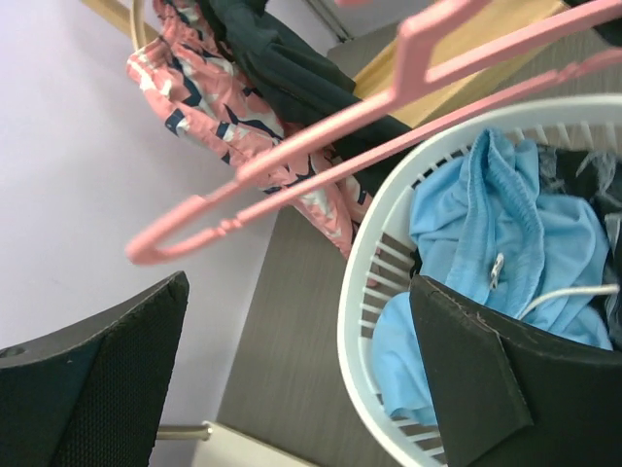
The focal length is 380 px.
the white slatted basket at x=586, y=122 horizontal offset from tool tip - right: 29 cm
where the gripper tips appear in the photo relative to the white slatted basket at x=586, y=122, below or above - below
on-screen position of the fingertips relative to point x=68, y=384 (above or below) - above
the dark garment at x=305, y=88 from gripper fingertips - 37 cm
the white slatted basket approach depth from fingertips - 26 cm
